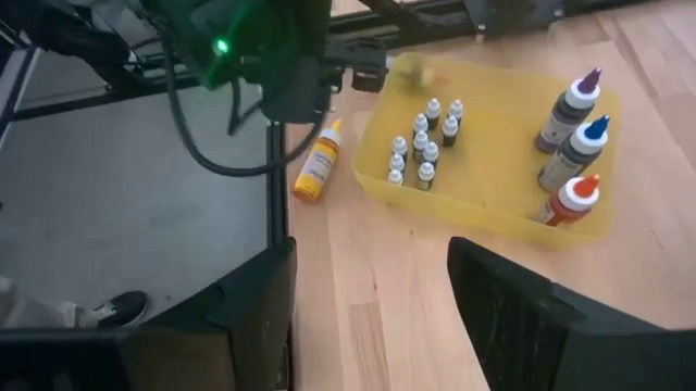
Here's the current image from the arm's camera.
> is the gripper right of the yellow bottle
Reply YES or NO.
YES
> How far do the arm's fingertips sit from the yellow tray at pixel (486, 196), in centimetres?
34.3
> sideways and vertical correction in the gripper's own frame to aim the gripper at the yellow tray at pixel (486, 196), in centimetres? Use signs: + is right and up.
15.4, -9.3
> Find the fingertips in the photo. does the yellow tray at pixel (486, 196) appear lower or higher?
higher
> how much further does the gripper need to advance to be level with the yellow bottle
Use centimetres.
31.8
